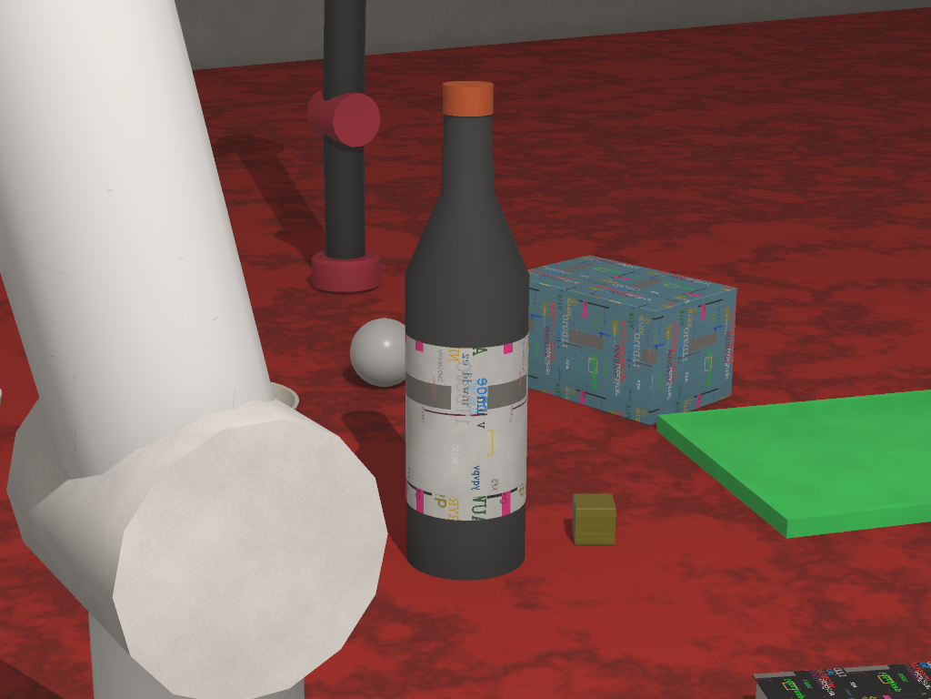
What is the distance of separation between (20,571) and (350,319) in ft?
2.023

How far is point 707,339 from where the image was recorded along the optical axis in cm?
131.1

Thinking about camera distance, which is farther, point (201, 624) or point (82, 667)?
point (82, 667)

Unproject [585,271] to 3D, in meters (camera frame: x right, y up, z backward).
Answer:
(0.103, 0.066, -1.375)

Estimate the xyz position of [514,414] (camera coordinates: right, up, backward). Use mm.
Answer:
(30, -40, -984)

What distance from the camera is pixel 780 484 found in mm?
1151

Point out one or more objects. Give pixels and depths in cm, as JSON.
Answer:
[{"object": "box", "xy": [629, 338], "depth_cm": 127.8}, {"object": "bottle", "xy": [466, 363], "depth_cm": 96.1}]

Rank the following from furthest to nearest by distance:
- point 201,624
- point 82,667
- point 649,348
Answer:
point 649,348, point 82,667, point 201,624

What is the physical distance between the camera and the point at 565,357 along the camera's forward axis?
133.2 centimetres

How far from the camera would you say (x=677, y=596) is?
980 mm

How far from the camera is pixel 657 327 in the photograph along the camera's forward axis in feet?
4.136

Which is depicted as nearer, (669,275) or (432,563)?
(432,563)

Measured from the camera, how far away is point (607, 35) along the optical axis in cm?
428.6

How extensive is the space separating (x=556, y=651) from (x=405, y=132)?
6.149 ft

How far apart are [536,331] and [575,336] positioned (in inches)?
1.73

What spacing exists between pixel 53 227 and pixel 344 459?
0.124 meters

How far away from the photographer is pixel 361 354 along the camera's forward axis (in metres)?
1.348

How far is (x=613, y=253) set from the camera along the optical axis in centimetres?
185.6
